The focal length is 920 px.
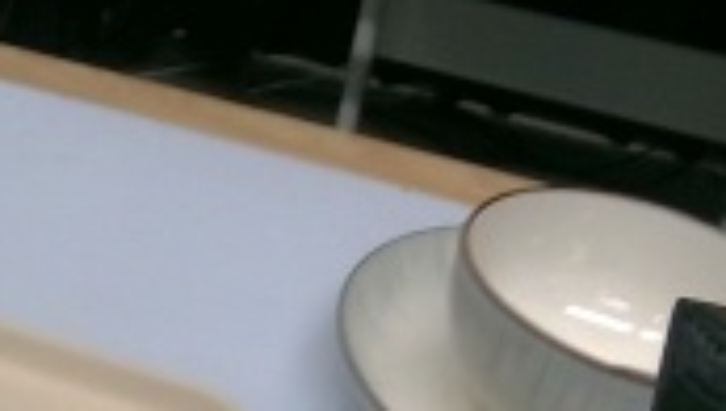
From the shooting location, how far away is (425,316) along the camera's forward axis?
1.162 feet

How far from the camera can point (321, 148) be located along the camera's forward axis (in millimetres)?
570

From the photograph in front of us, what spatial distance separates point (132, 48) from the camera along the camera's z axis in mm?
2137

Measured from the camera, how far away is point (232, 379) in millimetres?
328

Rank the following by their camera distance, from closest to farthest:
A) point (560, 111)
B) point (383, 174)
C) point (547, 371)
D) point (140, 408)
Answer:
point (547, 371), point (140, 408), point (383, 174), point (560, 111)

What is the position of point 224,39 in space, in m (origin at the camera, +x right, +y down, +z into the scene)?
(-0.338, -0.395, 2.221)

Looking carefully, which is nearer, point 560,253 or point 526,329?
point 526,329

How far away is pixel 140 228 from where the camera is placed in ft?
1.340

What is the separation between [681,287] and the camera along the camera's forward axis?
34.1 centimetres

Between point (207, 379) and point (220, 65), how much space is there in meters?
1.961

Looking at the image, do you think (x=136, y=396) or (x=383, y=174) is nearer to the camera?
(x=136, y=396)

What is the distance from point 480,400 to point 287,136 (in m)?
0.313

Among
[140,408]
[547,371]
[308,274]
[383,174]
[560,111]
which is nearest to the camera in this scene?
[547,371]

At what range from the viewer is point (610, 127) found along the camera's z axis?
2330 mm

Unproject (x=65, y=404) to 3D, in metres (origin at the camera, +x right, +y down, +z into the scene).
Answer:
(-0.101, 0.067, 0.294)

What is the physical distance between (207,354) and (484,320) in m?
0.111

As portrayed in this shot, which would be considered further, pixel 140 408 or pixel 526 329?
pixel 140 408

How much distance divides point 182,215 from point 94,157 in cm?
6.9

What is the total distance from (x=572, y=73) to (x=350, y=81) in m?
0.412

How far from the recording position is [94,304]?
0.350 metres

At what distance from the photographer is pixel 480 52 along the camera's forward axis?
1829mm

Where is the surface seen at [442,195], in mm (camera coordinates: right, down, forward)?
(44, -5, 546)

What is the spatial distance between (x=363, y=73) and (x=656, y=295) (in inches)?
60.76
